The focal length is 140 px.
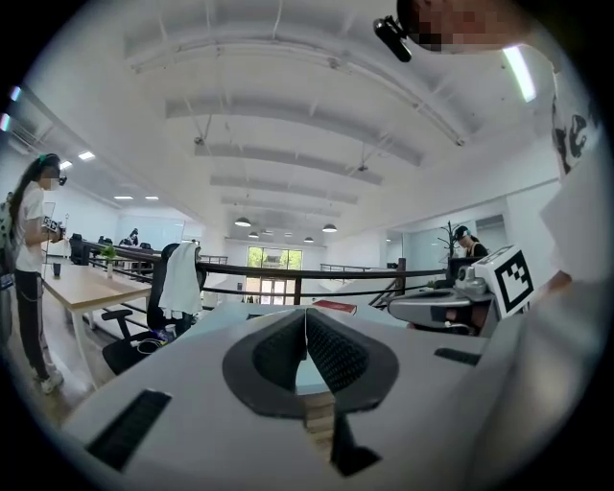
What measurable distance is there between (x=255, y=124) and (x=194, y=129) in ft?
4.438

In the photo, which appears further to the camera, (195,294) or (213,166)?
(213,166)

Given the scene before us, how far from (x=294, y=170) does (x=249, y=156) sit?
1.323 metres

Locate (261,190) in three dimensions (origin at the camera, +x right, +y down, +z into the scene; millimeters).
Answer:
(-1566, -1817, 4790)

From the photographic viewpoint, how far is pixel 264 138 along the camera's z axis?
2.852 metres

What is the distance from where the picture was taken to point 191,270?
86.1 centimetres

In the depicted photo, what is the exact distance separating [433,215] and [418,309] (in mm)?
4154

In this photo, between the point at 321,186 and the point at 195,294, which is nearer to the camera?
the point at 195,294

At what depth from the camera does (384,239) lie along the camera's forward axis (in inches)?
185.42

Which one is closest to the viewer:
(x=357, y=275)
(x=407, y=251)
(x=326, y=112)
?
(x=357, y=275)

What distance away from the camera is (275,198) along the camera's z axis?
5.470 m

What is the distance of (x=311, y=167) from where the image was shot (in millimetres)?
3671

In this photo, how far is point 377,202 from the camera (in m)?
4.730

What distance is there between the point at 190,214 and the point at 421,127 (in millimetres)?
6144

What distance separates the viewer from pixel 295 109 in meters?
2.061

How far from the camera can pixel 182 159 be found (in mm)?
2667

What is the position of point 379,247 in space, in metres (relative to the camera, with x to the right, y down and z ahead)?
(2.494, 0.199, 4.614)

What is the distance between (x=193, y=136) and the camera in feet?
7.529

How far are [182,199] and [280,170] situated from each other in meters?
2.879

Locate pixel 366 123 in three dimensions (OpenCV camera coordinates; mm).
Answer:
(1158, -2306, 2213)

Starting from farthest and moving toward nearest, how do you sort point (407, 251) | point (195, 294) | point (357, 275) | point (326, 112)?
1. point (407, 251)
2. point (326, 112)
3. point (357, 275)
4. point (195, 294)

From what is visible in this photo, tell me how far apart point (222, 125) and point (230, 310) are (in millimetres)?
3493

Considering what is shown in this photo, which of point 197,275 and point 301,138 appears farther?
point 301,138
